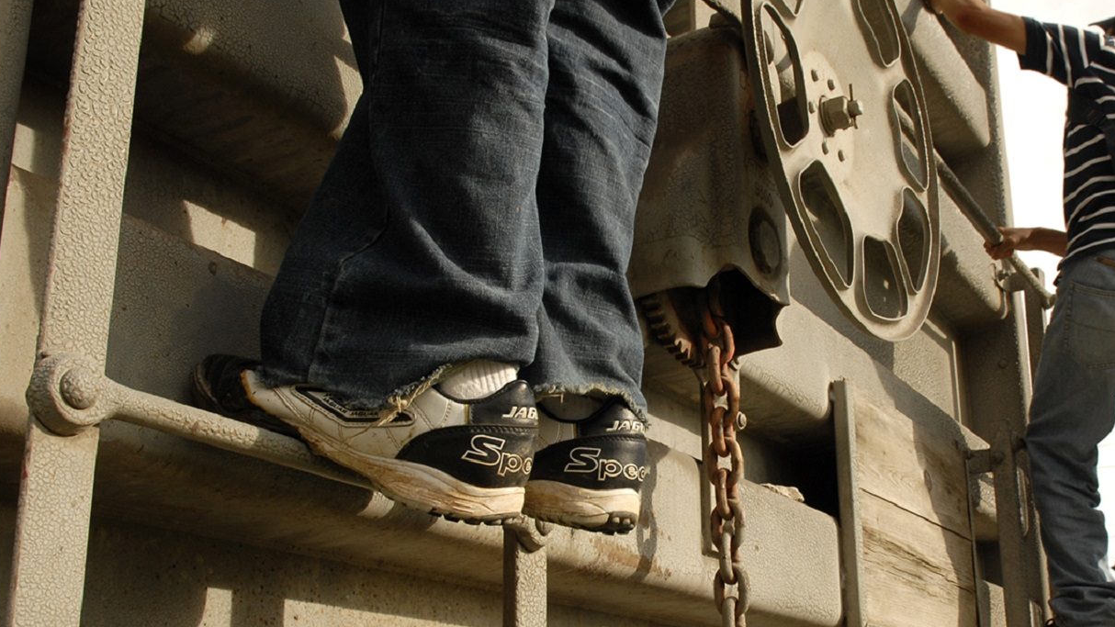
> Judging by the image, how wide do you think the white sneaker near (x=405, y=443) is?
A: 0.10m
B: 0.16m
A
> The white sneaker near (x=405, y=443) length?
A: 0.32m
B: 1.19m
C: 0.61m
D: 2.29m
A
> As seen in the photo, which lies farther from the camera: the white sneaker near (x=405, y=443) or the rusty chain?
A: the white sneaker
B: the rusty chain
B
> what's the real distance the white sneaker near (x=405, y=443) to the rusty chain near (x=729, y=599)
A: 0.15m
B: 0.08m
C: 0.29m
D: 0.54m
D
